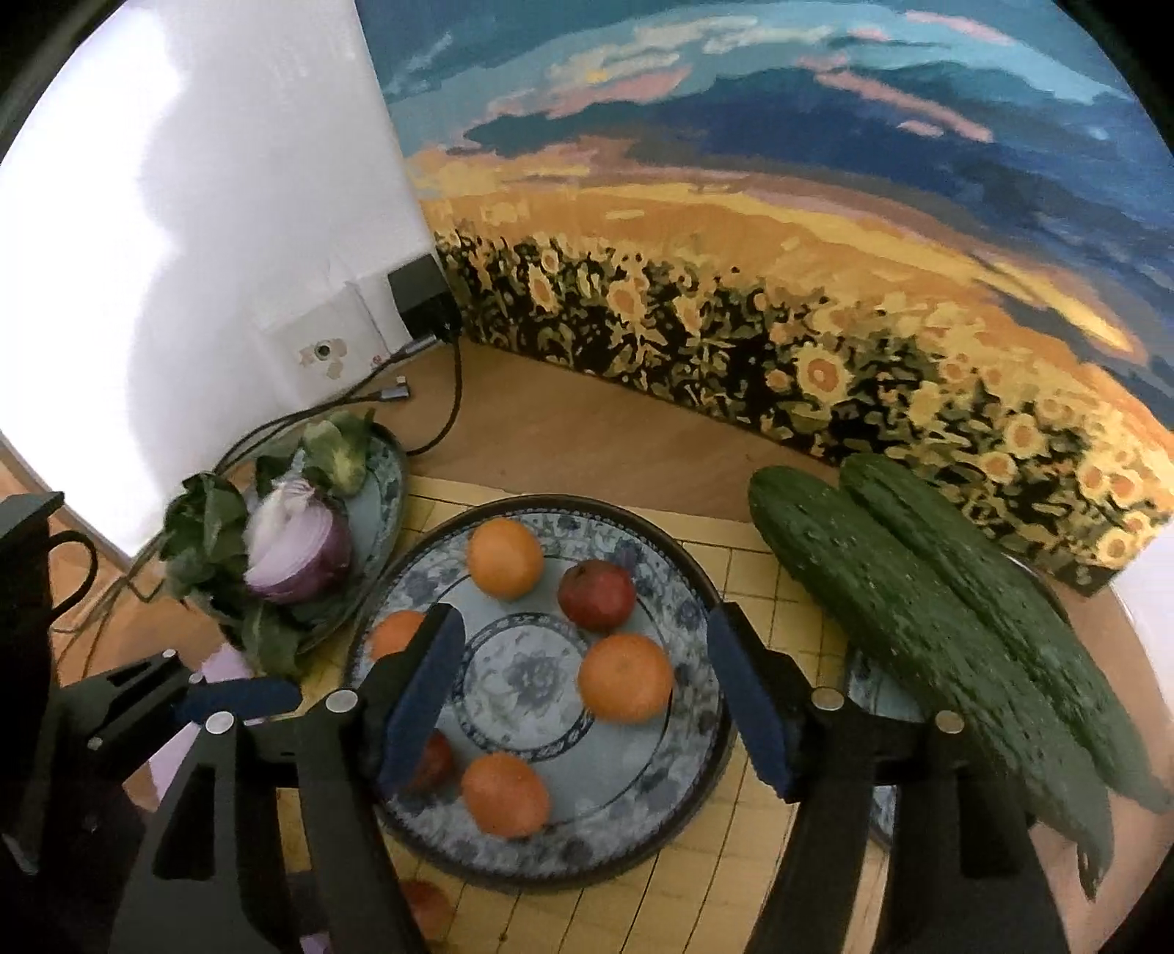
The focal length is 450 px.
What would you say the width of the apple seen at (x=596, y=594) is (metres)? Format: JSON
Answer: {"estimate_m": 0.031}
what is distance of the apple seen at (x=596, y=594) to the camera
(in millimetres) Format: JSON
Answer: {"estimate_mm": 171}
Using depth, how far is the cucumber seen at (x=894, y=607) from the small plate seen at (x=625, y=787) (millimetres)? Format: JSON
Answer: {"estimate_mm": 119}
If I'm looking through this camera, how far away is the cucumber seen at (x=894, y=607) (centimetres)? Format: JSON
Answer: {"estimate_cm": 12.3}
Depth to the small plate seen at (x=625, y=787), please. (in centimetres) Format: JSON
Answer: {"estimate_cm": 14.7}
